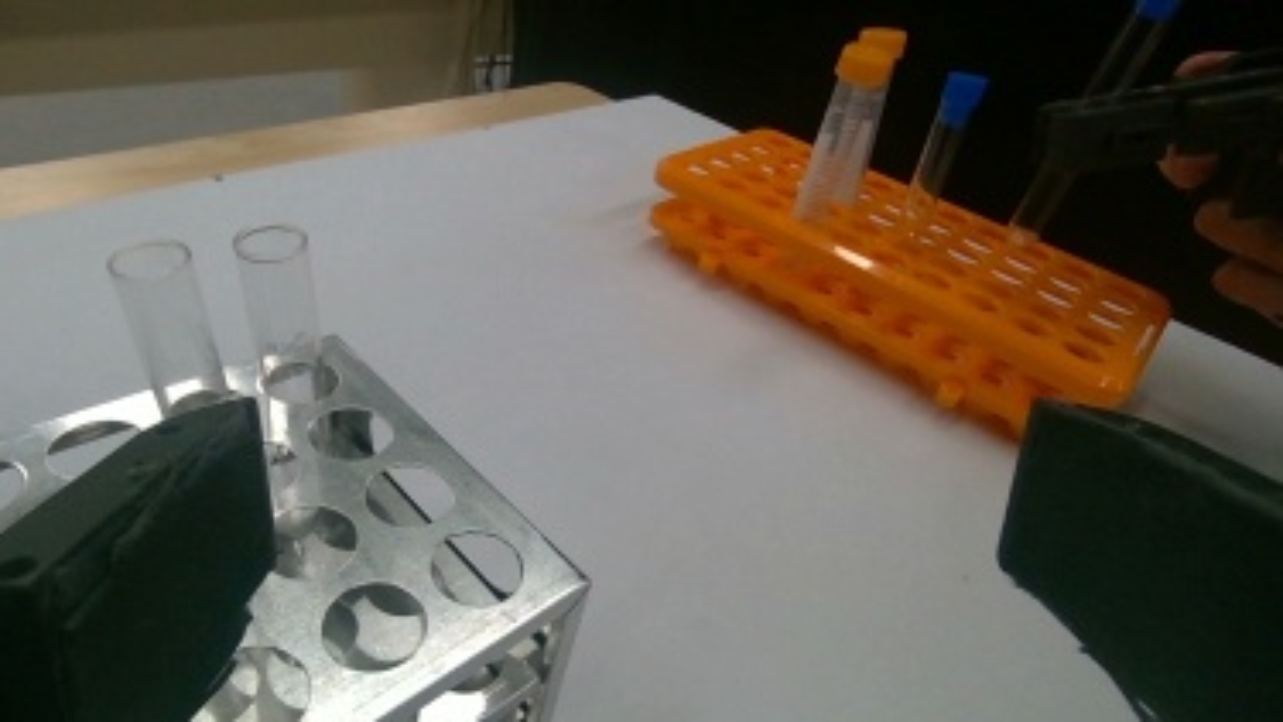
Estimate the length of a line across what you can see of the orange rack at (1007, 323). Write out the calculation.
Physical size ≈ 23.3 cm
Edges: (662, 182), (1134, 384)
Apparent size = √((1134 - 662)² + (384 - 182)²) = 513 px
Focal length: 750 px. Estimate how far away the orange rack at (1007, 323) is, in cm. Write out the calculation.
Depth = focal length × physical size / apparent size = 750 × 23.3 / 513 = 34.1 cm
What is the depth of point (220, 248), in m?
0.36
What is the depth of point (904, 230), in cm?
37.6
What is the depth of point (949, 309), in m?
0.33
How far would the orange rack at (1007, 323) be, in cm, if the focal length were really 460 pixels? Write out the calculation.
Depth = focal length × physical size / apparent size = 460 × 23.3 / 513 = 20.9 cm
